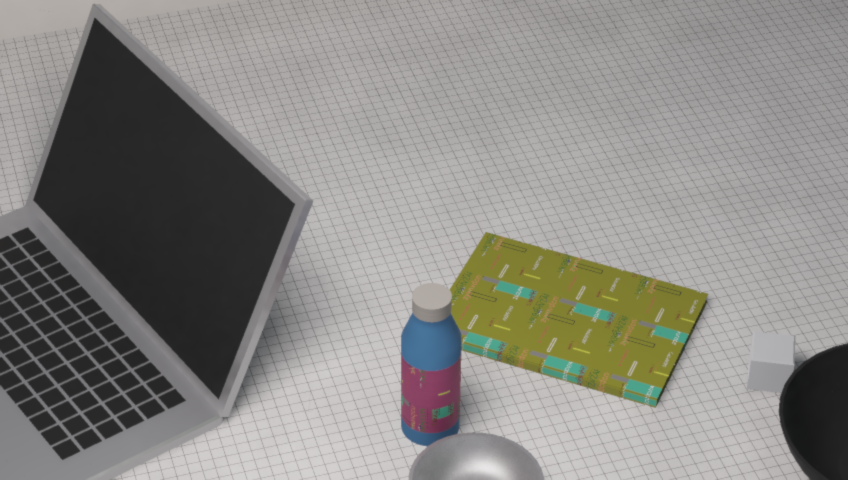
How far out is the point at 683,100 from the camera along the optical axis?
6.665 feet

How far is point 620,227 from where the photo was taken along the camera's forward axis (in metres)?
1.888

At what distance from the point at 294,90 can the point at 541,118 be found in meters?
0.237

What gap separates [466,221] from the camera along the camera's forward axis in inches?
74.53

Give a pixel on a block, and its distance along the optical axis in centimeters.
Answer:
(770,361), 171.0 centimeters

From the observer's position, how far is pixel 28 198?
1885 millimetres

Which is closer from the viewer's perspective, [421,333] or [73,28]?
[421,333]

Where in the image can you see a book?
(573,318)

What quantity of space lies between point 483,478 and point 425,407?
0.071m

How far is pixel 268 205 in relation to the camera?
5.397 ft

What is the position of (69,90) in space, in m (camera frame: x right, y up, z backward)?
(-0.304, 0.128, -1.838)

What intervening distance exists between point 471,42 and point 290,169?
262 millimetres

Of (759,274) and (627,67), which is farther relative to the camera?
(627,67)

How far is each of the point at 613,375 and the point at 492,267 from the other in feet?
0.533

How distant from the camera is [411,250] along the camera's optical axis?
1.863 meters

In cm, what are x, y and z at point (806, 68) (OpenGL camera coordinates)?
(37.0, 16.6, -207.2)

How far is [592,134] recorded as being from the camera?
1990 mm

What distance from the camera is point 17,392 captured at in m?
1.707

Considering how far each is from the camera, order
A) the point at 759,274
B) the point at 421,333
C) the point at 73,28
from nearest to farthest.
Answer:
the point at 421,333 → the point at 759,274 → the point at 73,28
